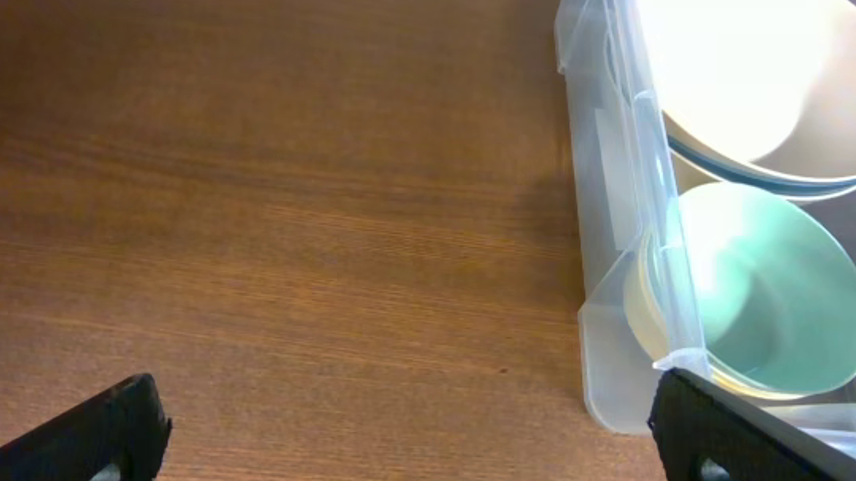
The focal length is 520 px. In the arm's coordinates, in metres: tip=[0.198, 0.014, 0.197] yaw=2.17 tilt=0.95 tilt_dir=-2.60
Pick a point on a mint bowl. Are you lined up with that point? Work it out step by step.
Mint bowl: at (777, 288)
Going straight down, the gripper lands at: (375, 462)
Gap right in the picture ≈ 0.240 m
Gap up in the picture ≈ 0.098 m
Picture right, in the arm's axes = (cos(yaw), sin(yaw)) = (cos(2.17), sin(2.17)) = (-0.564, 0.826)
Picture up, in the arm's axes = (-sin(yaw), cos(yaw)) = (-0.826, -0.564)
Move = gap right * picture right + gap up * picture up = 0.240 * (-0.564, 0.826) + 0.098 * (-0.826, -0.564) = (-0.216, 0.143) m
Goal = tip + move = (0.198, 0.014) + (-0.216, 0.143) = (-0.018, 0.157) m
Distance to move = sqrt((-0.216)^2 + 0.143^2) = 0.259 m
Lined up (within 0.02 m)? 0.259 >= 0.02, so no
